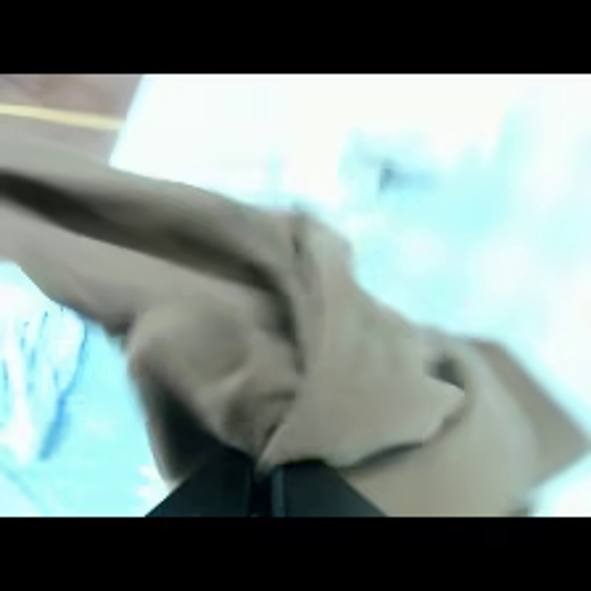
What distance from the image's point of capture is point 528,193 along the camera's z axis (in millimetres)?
495
